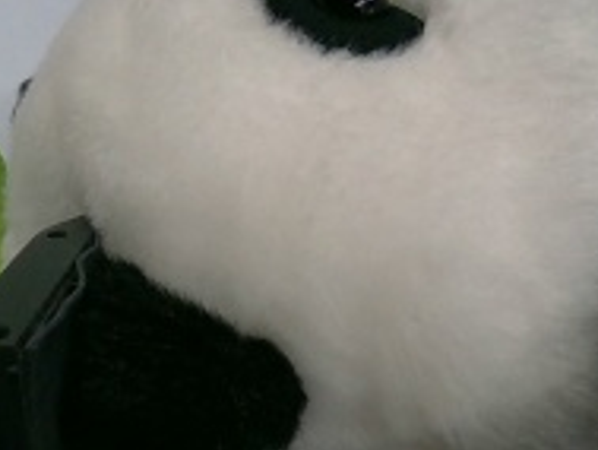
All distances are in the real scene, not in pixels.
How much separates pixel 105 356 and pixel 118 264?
13 millimetres

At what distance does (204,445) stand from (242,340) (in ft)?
0.042

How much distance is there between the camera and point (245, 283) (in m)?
0.081

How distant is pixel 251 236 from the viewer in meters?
0.080

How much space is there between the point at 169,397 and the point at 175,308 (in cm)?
1.1

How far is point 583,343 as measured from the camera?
0.080 meters

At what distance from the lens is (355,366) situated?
79 millimetres

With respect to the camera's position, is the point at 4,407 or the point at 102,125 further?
the point at 102,125

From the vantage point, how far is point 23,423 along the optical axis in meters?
0.068

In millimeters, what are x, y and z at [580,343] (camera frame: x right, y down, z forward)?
(32, 14, 80)

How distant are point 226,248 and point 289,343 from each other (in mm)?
13

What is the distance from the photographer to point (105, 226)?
0.292 ft

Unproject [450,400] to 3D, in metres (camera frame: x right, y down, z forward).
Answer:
(0.017, 0.020, 0.078)

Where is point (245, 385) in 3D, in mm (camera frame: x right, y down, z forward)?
(-6, 19, 81)

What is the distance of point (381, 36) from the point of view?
86mm

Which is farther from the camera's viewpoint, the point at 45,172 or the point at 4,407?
the point at 45,172

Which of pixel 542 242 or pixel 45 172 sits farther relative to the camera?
pixel 45 172

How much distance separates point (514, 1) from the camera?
85 millimetres

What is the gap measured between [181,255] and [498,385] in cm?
4.0

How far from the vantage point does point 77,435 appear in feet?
0.261

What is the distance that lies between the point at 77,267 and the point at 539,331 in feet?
0.180
